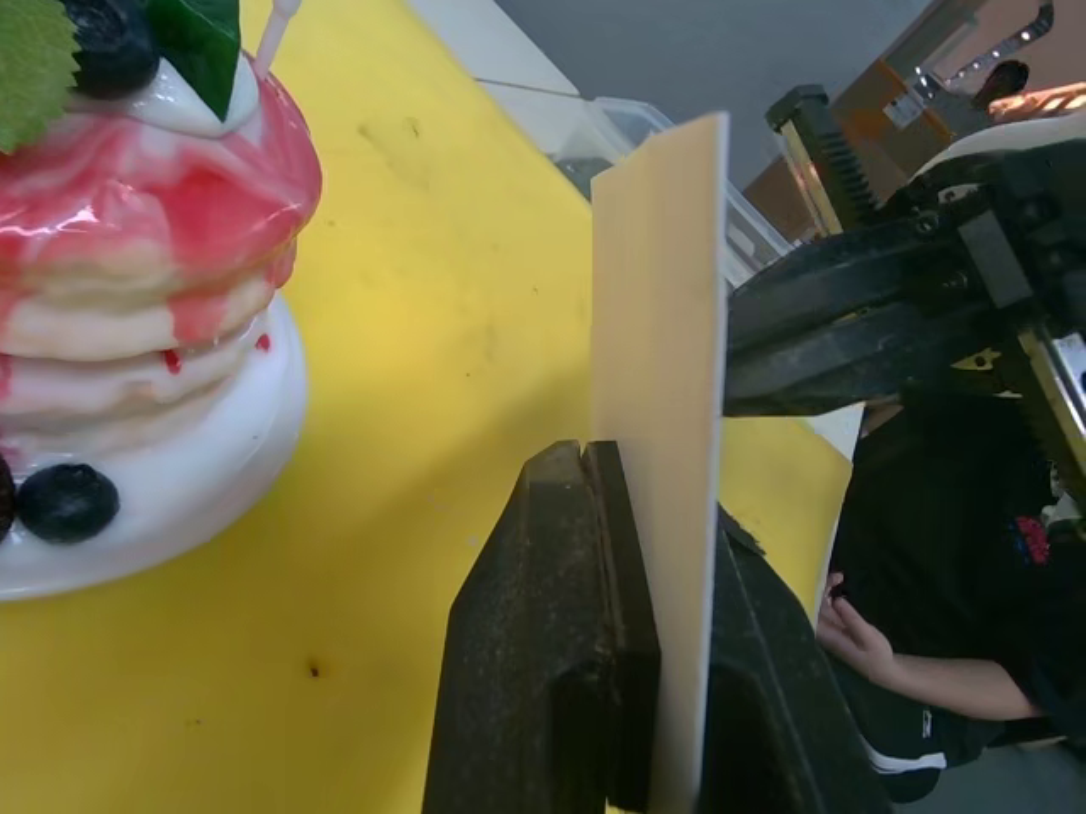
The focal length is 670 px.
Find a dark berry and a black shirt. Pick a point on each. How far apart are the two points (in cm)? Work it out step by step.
Dark berry: pixel (65, 504), depth ≈ 11.0 cm
Black shirt: pixel (952, 563), depth ≈ 87.7 cm
Difference across the image ≈ 64.5 cm
Depth difference = 87.7 - 11.0 = 76.7 cm
Distance = √(difference across the image² + depth difference²) = √(64.5² + 76.7²) = 100.2 cm
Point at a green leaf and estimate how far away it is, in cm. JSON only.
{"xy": [39, 66], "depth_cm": 7.7}
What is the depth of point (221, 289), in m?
0.11
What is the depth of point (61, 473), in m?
0.11
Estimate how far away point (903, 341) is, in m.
0.13
